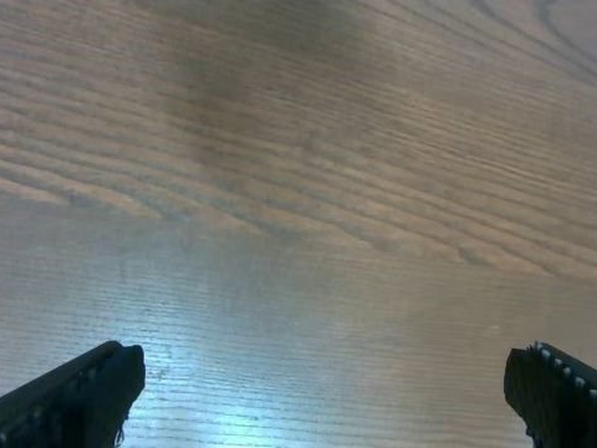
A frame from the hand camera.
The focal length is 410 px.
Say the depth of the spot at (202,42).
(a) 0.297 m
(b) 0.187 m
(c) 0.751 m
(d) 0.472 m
(a) 0.297 m

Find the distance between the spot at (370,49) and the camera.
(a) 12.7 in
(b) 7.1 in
(a) 12.7 in

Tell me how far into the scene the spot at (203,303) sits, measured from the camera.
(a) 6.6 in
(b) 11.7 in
(b) 11.7 in

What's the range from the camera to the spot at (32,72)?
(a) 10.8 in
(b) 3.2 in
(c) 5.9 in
(a) 10.8 in

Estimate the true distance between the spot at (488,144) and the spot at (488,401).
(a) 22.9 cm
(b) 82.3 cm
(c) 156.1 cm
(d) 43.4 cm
(a) 22.9 cm

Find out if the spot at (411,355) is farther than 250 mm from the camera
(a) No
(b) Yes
(b) Yes

